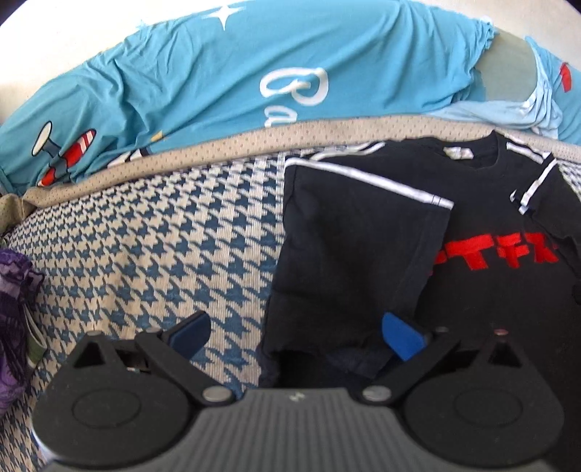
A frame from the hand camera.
The vector from the surface at <156, 350> to the surface at <93, 342> has a length of 2.8 cm.
By my estimate, the surface at <200, 244> is 21.6 cm from the camera.
The camera depth at the surface at <244, 133> is 27.9 cm.
The surface at <486, 241> is at a depth of 17.9 cm.
The surface at <156, 350> sits 7.7 cm from the camera.
The surface at <356, 112> and the surface at <486, 241> are 20.3 cm apart.
From the surface at <233, 188> to the surface at <200, 244> it is 6.7 cm.
